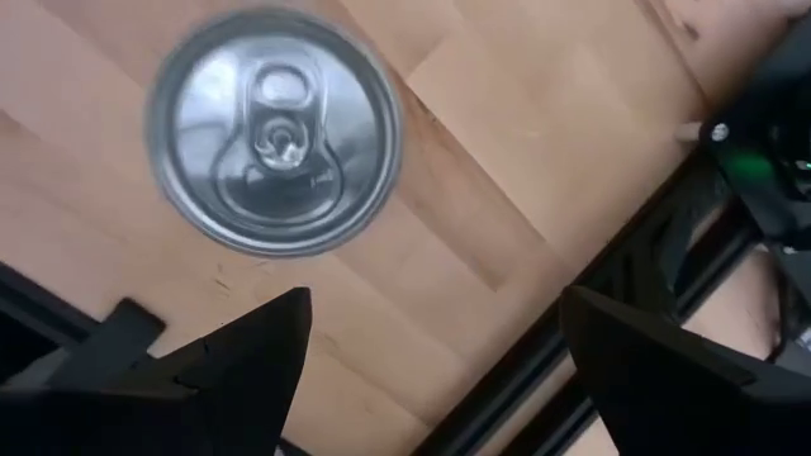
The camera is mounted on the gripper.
> Can you tell me the distance from the gripper's fingers to the silver can @ (274, 137)? Reply in plain English.
Distance is 13.3 cm.
